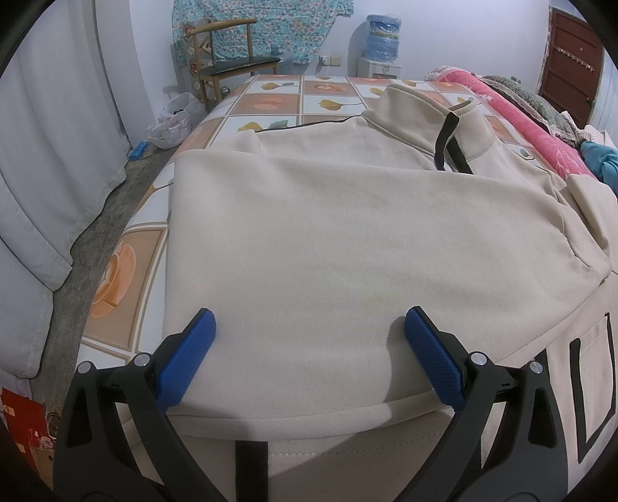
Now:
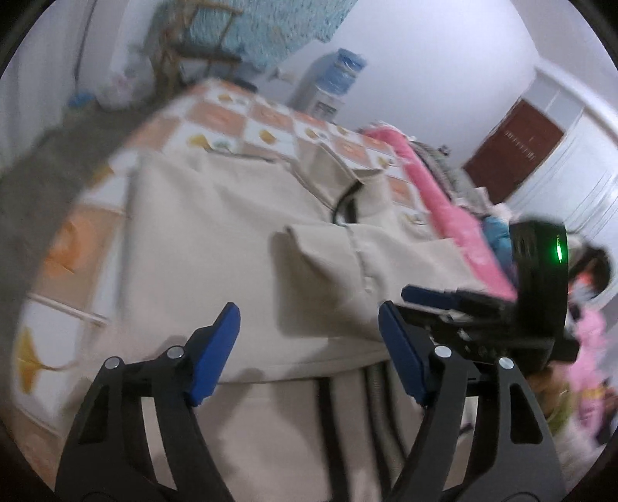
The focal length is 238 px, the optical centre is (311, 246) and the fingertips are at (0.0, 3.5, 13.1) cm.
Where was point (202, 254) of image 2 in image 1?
[268, 245]
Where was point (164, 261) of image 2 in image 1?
[214, 266]
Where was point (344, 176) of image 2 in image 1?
[434, 112]
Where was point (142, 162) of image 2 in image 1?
[176, 163]
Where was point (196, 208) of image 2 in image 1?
[253, 192]
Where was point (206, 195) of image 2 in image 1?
[265, 173]
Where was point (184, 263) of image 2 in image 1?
[243, 263]
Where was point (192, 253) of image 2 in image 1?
[254, 247]
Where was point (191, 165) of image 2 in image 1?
[241, 149]
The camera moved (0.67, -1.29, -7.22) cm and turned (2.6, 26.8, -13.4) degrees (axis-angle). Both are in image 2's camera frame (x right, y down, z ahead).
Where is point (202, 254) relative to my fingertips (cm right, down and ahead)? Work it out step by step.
In image 1: (268, 245)
Lens distortion: too large to triangulate
Depth by eye ≈ 18.1 cm
Right of the camera ≈ -9.0 cm
Down from the camera ≈ 0.7 cm
Offset = (right, down, depth) - fingertips = (-9.0, 0.7, 18.1) - (0.0, 3.5, 13.1) = (-9.0, -2.8, 5.0) cm
Between the fingers? no
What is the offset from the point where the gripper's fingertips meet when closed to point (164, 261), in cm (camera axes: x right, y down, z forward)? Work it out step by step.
In image 1: (214, 266)
Lens distortion: too large to triangulate
Depth by eye ≈ 15.8 cm
Right of the camera ≈ -11.4 cm
Down from the camera ≈ 1.1 cm
Offset = (right, down, depth) - fingertips = (-11.4, 1.1, 15.8) - (0.0, 3.5, 13.1) = (-11.4, -2.4, 2.7) cm
Between the fingers? no
